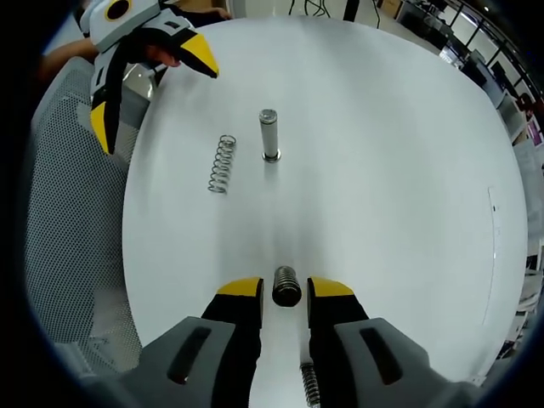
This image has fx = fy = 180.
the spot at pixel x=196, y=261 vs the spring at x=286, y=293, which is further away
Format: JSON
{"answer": "spot at pixel x=196, y=261"}
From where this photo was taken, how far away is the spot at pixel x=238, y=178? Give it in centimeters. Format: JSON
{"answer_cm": 15.6}
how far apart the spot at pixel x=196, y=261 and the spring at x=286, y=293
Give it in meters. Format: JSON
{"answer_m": 0.086}
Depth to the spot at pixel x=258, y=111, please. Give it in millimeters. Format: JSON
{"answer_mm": 174}
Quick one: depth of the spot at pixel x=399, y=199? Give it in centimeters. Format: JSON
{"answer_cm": 15.1}
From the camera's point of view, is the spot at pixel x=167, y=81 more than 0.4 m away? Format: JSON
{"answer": false}
